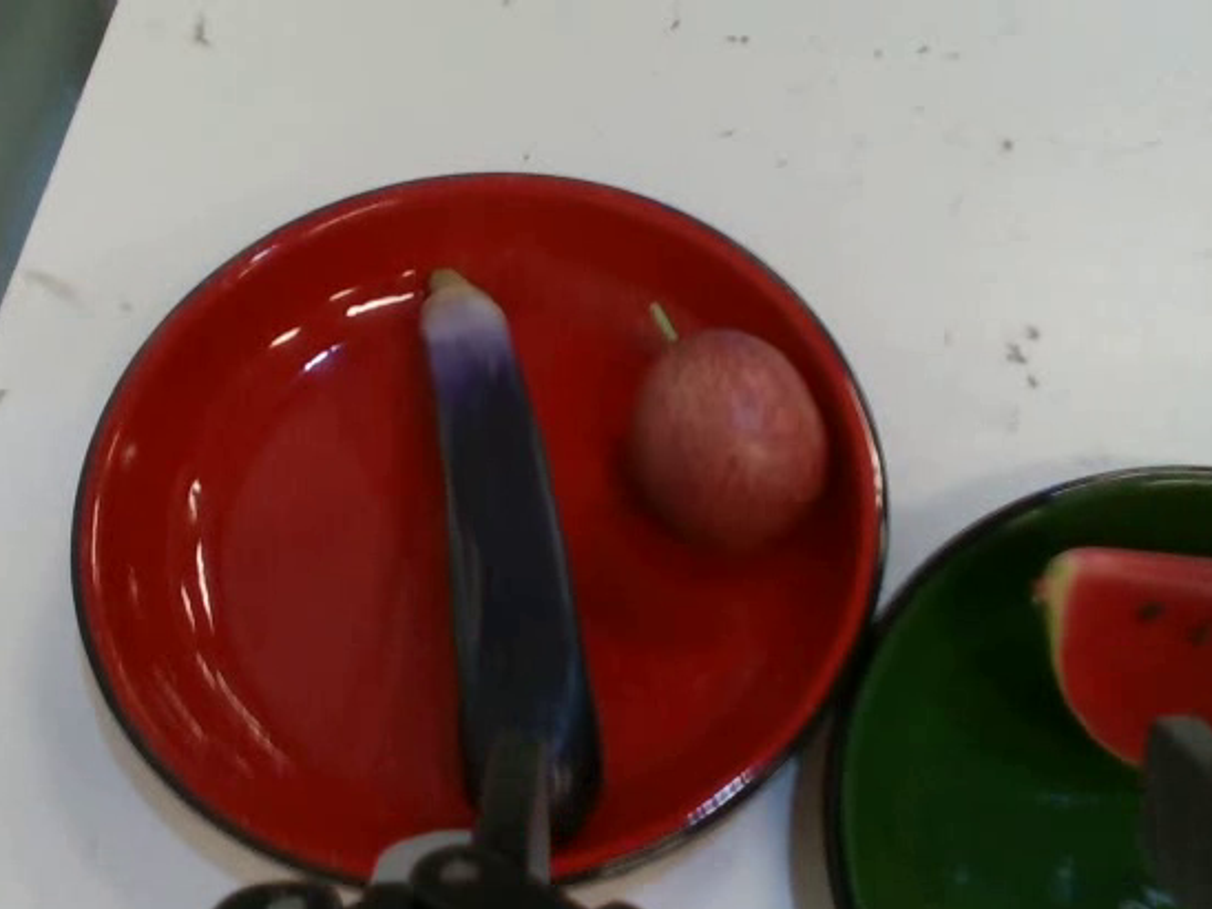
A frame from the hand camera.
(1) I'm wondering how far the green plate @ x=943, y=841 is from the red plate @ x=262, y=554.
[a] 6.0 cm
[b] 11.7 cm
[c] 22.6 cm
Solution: c
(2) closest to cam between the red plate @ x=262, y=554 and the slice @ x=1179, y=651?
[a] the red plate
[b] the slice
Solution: b
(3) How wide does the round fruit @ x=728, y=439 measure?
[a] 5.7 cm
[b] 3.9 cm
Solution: a
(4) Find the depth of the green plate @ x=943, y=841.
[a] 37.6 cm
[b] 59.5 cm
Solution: a
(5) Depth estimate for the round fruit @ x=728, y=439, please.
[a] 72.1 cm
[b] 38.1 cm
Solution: b
